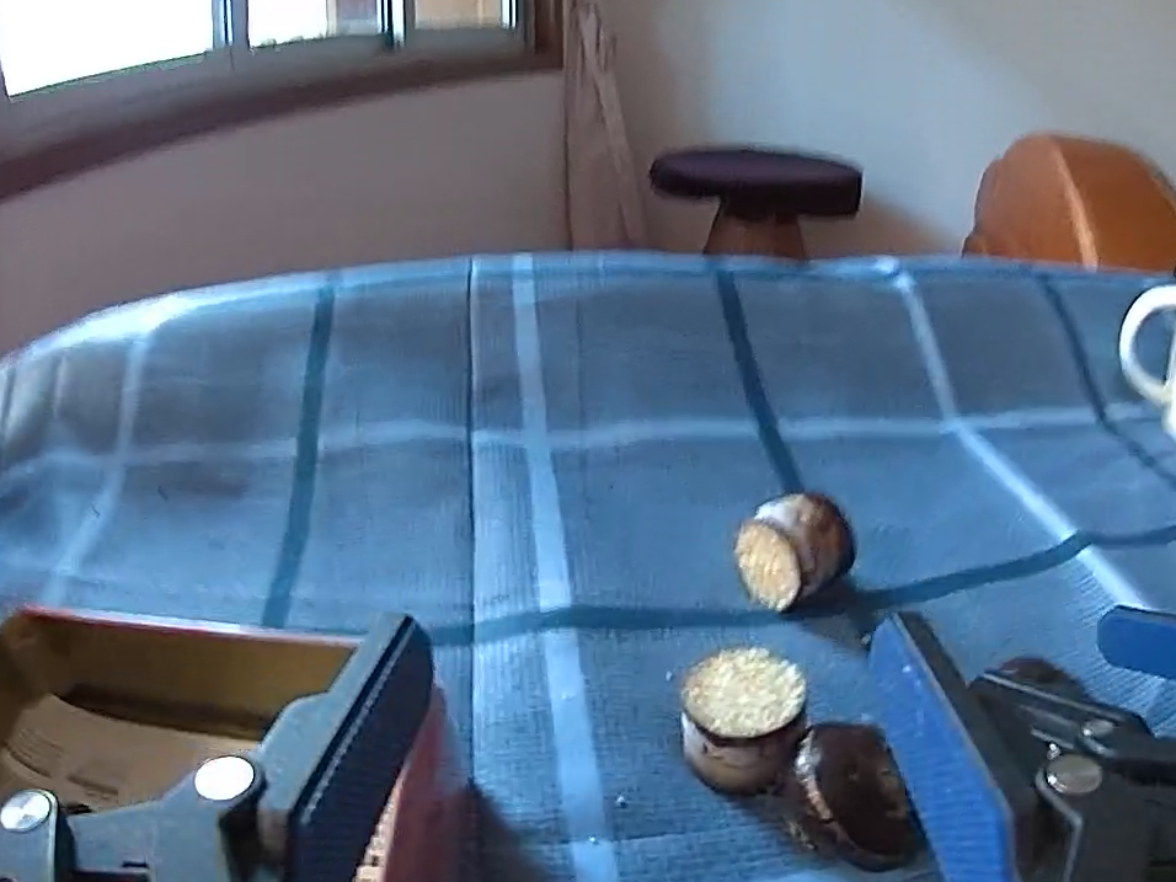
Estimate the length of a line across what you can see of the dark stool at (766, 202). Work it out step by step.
True size ≈ 54.8 cm
Opposite edges: (663, 196), (859, 208)
Size in the image = sqrt((859 - 663)^2 + (208 - 196)^2) = 196 px
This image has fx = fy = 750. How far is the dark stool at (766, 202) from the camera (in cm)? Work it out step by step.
Depth = focal length * true size / size in the image = 750 * 54.8 / 196 = 209.7 cm
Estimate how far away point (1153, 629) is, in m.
0.177
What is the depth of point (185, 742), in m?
0.186
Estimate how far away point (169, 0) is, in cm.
99.2
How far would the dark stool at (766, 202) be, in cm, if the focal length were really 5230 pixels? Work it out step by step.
Depth = focal length * true size / size in the image = 5230 * 54.8 / 196 = 1462.3 cm
